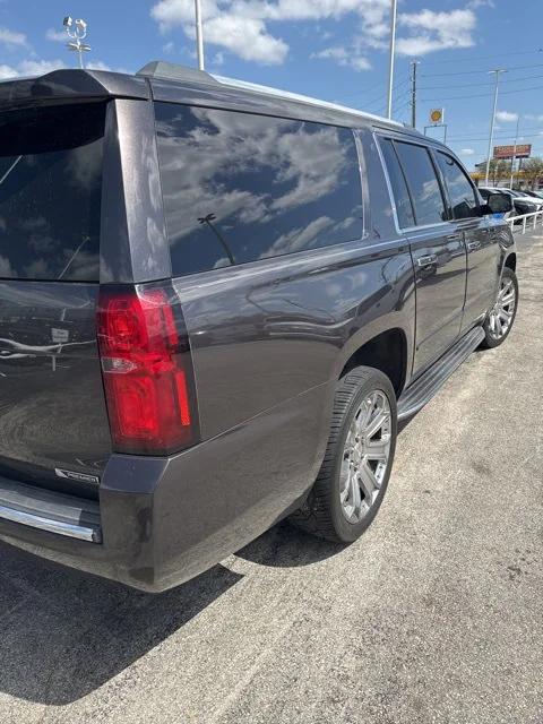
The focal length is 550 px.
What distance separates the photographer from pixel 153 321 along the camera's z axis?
1585 millimetres

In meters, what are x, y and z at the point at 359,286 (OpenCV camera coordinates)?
(0.40, -0.34, 2.50)

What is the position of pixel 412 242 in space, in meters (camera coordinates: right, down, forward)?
(0.79, -0.67, 3.10)

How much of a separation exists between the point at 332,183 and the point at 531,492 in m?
2.08

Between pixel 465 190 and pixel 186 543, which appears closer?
pixel 186 543

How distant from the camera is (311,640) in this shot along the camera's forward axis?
85.9 inches

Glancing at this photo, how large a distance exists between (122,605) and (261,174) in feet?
6.17

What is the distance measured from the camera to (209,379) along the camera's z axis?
1729 mm

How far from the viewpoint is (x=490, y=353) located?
576 centimetres

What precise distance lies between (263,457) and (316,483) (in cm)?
53

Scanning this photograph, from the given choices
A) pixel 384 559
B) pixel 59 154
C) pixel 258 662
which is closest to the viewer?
pixel 59 154

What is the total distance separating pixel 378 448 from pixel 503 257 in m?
3.26

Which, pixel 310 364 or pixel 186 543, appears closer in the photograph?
pixel 186 543

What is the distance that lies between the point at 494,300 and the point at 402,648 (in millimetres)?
4020

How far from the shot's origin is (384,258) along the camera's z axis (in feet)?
9.09

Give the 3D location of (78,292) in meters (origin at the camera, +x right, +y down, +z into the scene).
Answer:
(-0.57, -0.21, 1.64)

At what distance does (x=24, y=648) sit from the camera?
2.18m

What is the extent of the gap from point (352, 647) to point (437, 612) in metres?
0.41

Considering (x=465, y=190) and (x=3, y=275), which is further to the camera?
(x=465, y=190)

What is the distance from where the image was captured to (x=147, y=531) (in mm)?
1655

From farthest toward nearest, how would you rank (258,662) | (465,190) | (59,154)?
(465,190)
(258,662)
(59,154)

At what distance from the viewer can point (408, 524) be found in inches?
114

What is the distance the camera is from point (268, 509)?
2.13m
